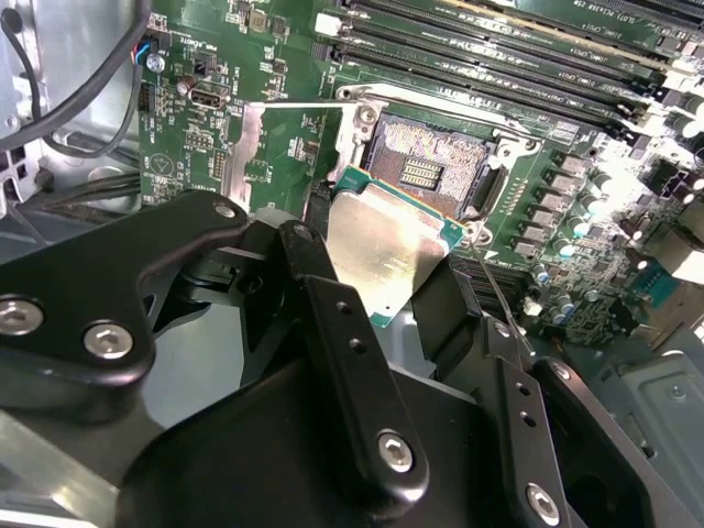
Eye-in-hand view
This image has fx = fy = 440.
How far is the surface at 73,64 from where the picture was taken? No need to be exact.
21cm.
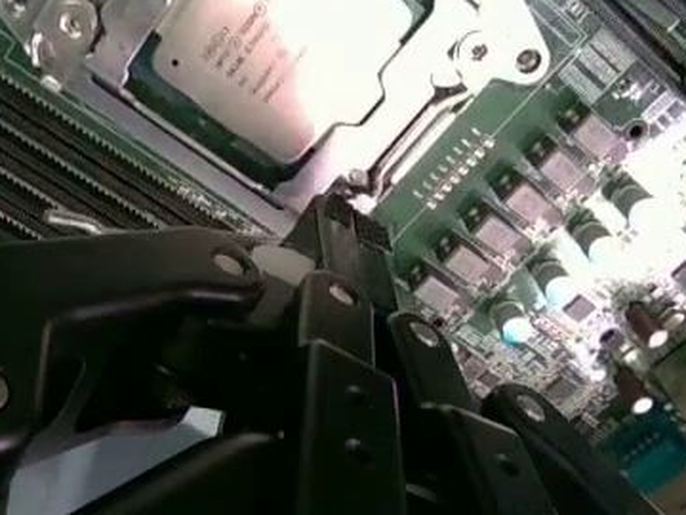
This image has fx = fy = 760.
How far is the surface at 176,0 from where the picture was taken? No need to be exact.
15cm.
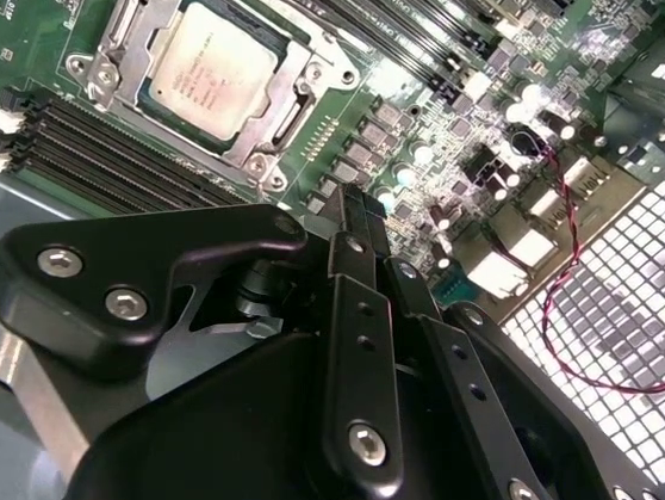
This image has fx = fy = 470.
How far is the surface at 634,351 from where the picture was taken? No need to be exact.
16cm.
